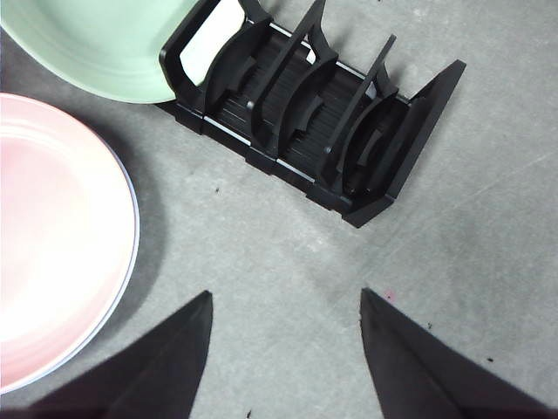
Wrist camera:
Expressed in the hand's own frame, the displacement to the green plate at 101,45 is thirteen centimetres to the left, eight centimetres up and nineteen centimetres forward.
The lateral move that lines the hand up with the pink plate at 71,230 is sixteen centimetres to the left.
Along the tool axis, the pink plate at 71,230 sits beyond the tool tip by sixteen centimetres.
